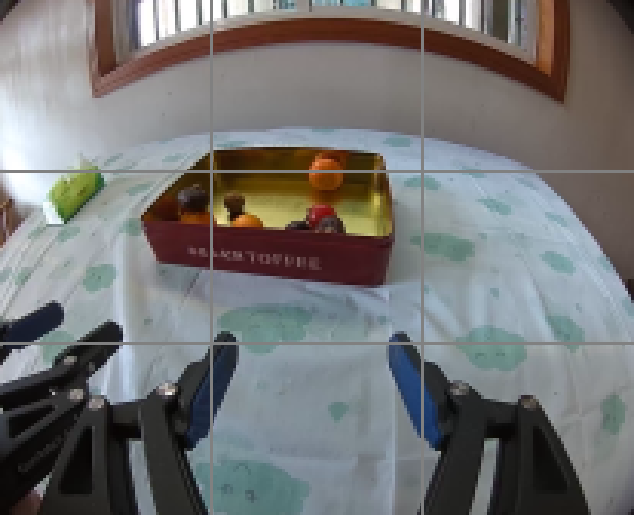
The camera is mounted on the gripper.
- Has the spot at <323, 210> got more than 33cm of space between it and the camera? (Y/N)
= N
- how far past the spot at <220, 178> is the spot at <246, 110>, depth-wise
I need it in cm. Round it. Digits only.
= 27
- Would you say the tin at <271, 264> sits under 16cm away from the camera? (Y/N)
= N
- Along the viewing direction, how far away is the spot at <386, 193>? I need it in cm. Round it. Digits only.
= 26
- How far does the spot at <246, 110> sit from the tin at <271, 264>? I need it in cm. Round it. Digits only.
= 60
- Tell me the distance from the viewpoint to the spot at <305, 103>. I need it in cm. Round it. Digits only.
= 61
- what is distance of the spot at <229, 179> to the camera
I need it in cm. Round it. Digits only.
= 36
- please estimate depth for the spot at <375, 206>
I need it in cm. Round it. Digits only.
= 31
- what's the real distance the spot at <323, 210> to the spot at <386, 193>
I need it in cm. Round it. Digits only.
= 7
